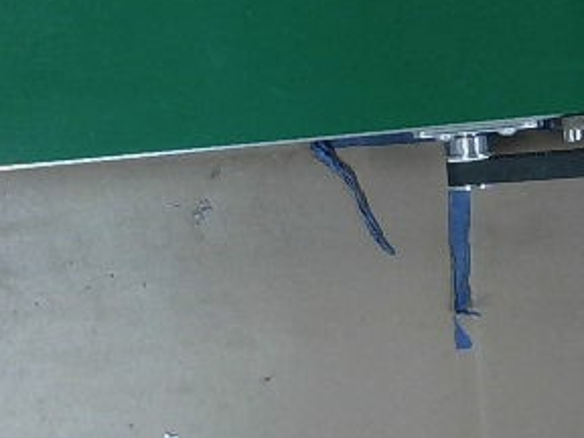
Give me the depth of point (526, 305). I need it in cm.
About 43.2 cm

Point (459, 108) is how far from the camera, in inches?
About 13.9 in

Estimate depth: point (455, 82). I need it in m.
About 0.352 m

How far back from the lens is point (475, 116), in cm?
About 35.3 cm

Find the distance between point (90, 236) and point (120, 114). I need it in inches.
About 3.9 in

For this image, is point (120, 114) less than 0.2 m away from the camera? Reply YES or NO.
NO

